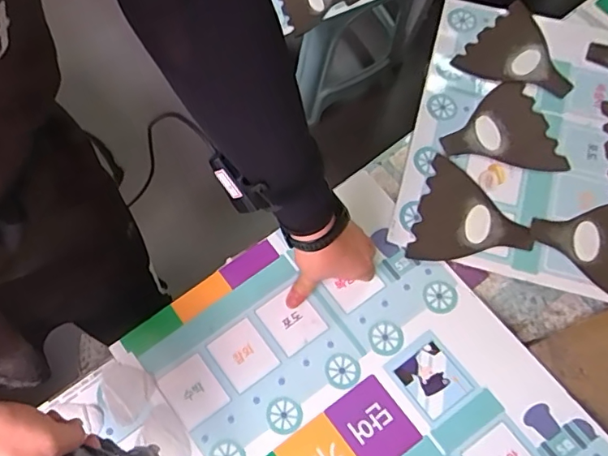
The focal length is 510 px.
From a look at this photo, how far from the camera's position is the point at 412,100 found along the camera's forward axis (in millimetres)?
1596

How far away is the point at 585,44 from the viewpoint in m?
0.82

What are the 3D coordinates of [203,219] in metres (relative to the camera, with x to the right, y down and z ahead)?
(-0.263, -0.019, 1.287)

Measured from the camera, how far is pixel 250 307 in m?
0.59

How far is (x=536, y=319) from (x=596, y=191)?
193 millimetres

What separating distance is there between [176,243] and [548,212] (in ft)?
2.82

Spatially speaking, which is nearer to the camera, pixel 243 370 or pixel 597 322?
pixel 243 370

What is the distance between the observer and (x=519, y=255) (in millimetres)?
664

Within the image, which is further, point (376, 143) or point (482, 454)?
point (376, 143)

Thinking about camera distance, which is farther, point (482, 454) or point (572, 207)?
point (572, 207)

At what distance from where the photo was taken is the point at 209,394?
55.1 cm

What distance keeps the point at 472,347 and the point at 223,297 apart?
0.949ft

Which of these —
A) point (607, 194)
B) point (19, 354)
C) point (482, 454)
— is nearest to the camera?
point (19, 354)

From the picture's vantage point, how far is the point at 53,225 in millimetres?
486

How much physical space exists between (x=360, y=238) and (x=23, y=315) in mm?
368

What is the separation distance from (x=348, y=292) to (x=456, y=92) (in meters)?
0.33

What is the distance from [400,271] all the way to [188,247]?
0.76 m

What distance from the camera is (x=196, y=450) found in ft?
1.73

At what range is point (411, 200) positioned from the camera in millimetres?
674

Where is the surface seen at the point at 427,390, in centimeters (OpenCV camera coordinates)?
(13.4, 18.4, 58.8)

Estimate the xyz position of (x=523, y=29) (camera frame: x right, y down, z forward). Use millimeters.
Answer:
(302, -278, 817)

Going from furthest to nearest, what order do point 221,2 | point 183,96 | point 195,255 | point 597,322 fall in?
point 195,255
point 597,322
point 183,96
point 221,2

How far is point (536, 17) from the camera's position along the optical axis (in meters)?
0.84
